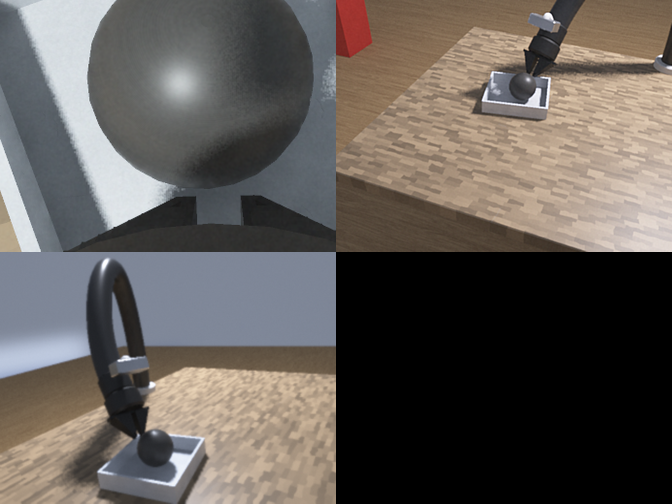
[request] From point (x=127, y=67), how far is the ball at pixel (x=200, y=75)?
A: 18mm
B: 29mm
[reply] A
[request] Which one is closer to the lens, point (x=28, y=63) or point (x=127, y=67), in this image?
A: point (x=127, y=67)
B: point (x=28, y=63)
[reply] A
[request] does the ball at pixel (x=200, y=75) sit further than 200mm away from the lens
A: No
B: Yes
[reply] A
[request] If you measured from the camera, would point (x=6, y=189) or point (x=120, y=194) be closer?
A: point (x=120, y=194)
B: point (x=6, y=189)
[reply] B
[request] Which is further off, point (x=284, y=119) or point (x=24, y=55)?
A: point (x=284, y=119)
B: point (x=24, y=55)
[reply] B
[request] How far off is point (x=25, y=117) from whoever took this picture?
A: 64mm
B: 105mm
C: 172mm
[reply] C
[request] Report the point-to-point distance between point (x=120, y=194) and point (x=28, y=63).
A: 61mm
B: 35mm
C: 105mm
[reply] A
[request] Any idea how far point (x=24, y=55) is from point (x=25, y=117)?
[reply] 25mm
